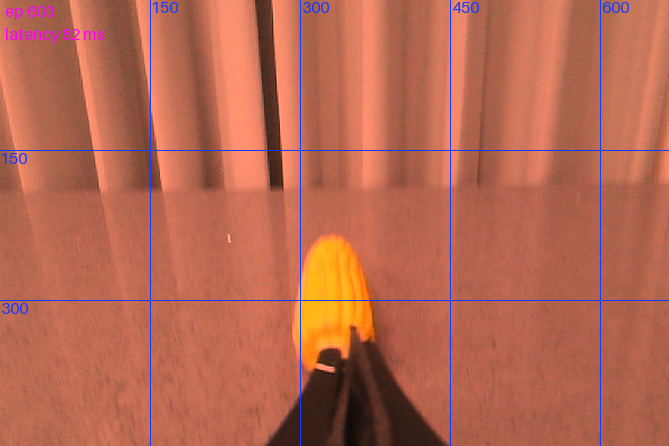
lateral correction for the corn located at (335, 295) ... 9 millimetres left
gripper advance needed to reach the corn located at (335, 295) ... 219 millimetres
